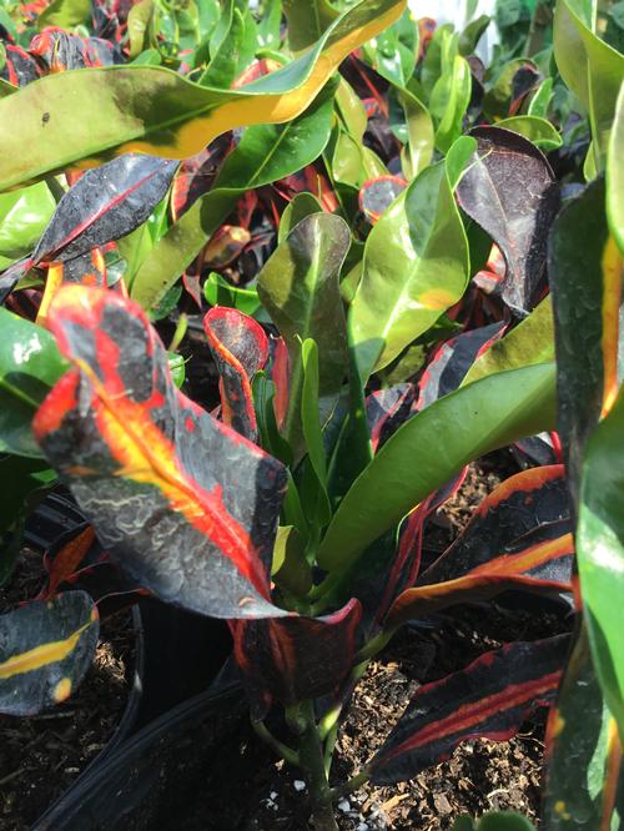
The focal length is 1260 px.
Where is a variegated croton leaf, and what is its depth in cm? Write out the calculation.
Pixel: (156, 463)
Edge pixels: (54, 301), (253, 615)
Size in the image = √((253 − 54)² + (615 − 301)²) = 372 px
Actual size ≈ 11.0 cm
Distance from the camera = focal length × actual size / size in the image = 1260 × 11.0 / 372 = 37.3 cm
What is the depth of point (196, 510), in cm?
38.7
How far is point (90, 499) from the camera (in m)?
0.362
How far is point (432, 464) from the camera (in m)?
0.427
